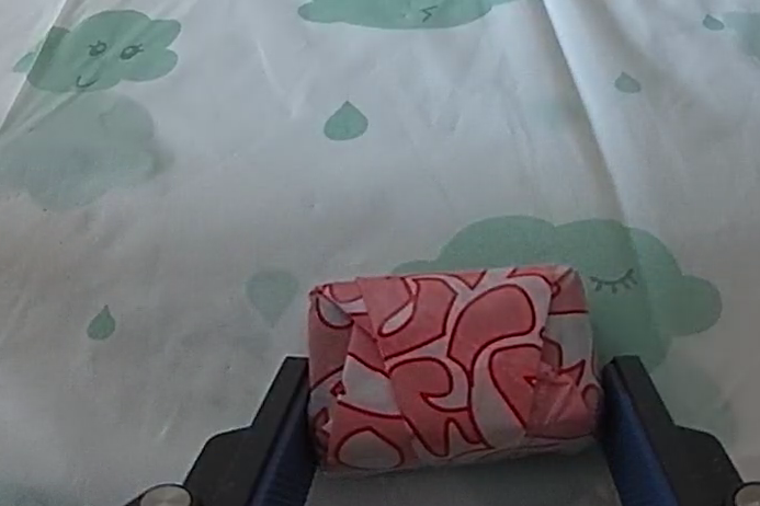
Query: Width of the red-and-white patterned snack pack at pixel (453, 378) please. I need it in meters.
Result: I'd put it at 0.03 m.
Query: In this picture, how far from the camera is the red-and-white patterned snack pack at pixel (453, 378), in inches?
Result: Roughly 4 in.
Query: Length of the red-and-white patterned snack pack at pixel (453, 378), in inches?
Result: I'd put the red-and-white patterned snack pack at pixel (453, 378) at 2 in.
